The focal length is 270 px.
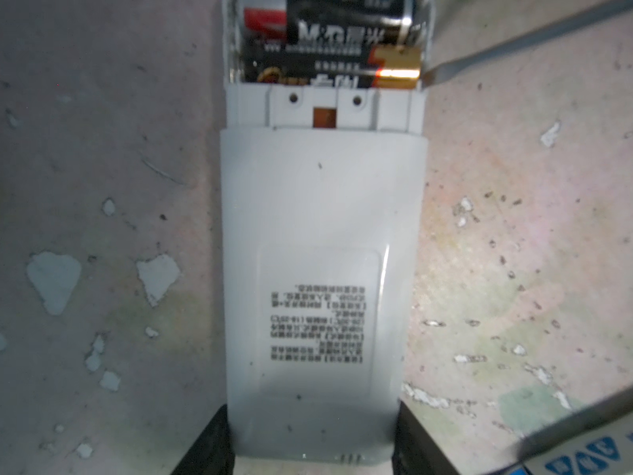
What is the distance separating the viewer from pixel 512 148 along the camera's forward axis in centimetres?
8.4

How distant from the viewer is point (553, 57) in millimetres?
81

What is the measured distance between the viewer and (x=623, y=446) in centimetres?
8.4

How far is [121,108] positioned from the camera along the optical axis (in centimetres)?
8.2

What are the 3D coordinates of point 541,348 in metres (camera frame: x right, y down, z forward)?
(0.077, 0.036, 0.090)

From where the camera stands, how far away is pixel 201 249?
0.086 m

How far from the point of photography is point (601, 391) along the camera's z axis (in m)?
0.092

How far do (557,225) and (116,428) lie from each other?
0.166 metres

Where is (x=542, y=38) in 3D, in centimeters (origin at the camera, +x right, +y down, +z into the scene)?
(6.3, -5.1, 8.1)

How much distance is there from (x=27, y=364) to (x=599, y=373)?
0.202 metres

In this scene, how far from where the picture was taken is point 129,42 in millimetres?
80

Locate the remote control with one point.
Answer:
(322, 247)

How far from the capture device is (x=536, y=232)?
8.6 cm

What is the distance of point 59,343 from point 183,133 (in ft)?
0.267

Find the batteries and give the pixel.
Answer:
(330,53)
